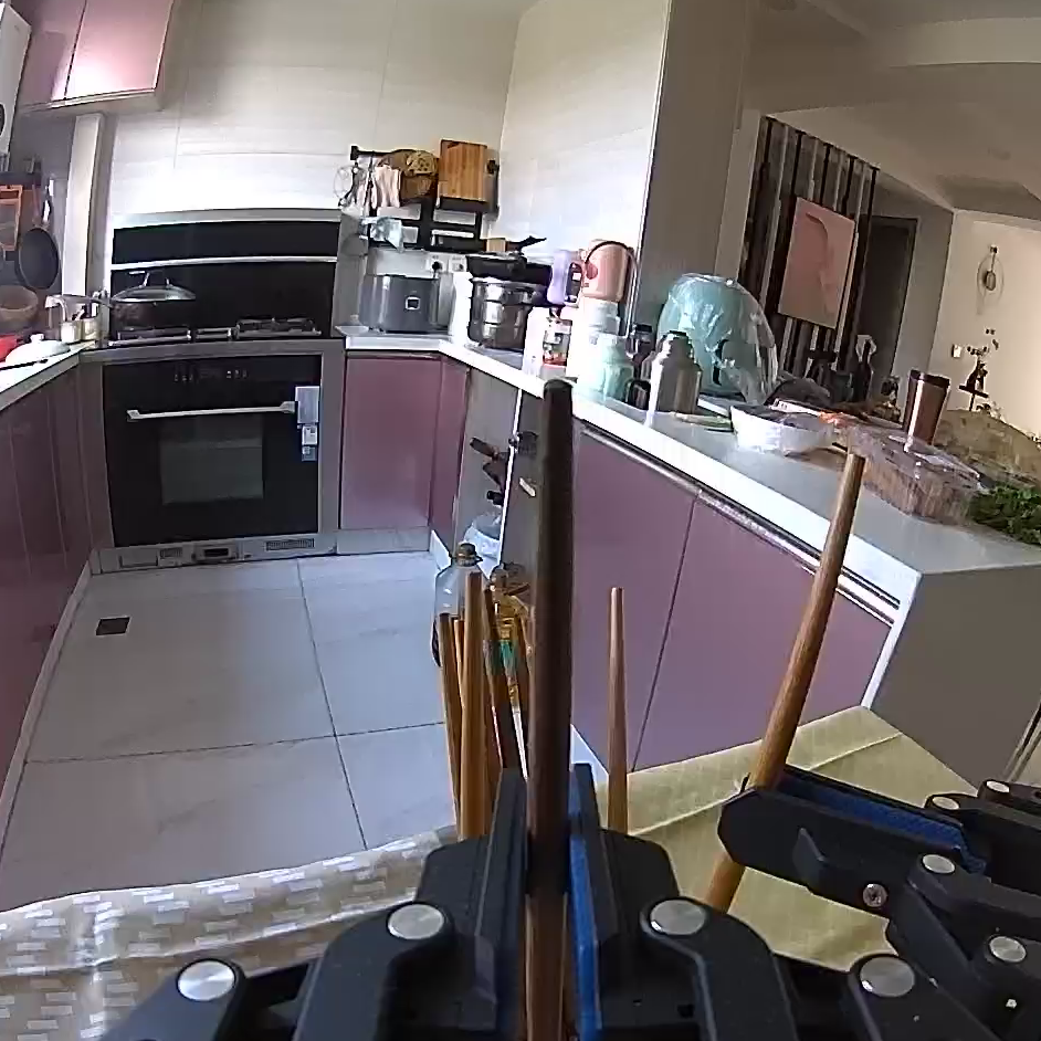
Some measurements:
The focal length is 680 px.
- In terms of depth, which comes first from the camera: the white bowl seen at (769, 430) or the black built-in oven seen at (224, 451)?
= white bowl
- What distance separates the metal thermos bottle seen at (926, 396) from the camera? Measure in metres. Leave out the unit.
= 1.084
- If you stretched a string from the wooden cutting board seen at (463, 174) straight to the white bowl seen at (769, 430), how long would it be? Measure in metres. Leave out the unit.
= 2.077
